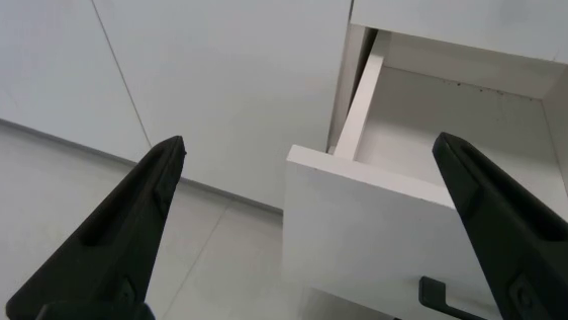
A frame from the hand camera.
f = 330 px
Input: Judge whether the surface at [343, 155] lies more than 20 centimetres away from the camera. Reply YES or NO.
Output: YES
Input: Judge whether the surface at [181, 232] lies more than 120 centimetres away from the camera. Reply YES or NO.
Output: NO
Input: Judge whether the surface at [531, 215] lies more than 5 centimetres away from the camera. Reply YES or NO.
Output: YES
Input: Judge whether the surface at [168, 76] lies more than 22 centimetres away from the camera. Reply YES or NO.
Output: YES
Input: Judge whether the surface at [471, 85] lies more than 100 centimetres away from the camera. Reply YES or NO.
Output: NO
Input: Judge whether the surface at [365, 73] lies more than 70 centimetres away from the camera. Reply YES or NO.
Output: NO
